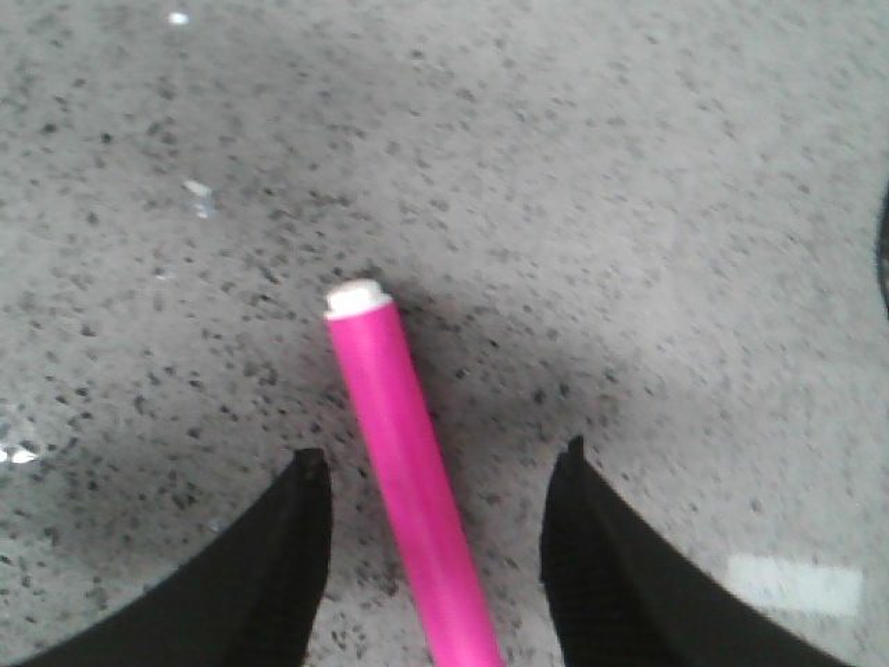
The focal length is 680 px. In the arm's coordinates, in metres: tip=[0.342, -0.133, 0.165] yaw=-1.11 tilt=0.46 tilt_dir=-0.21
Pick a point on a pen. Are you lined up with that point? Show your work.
Pen: at (402, 457)
Going straight down, the gripper lands at: (388, 452)
Offset right in the image: about 0.003 m
Offset up in the image: about -0.001 m
Image right, in the arm's axes = (cos(yaw), sin(yaw)) = (cos(-1.11), sin(-1.11)) = (0.445, -0.896)
Image up, in the arm's axes = (-sin(yaw), cos(yaw)) = (0.896, 0.445)
Move = offset right * image right + offset up * image up = 0.003 * (0.445, -0.896) + (-0.001) * (0.896, 0.445) = (0.000, -0.003) m
Target = tip + move = (0.342, -0.133) + (0.000, -0.003) = (0.342, -0.136) m
Distance to move = sqrt(0.000^2 + (-0.003)^2) = 0.003 m
Lined up (within 0.02 m)? 0.003 < 0.02, so yes
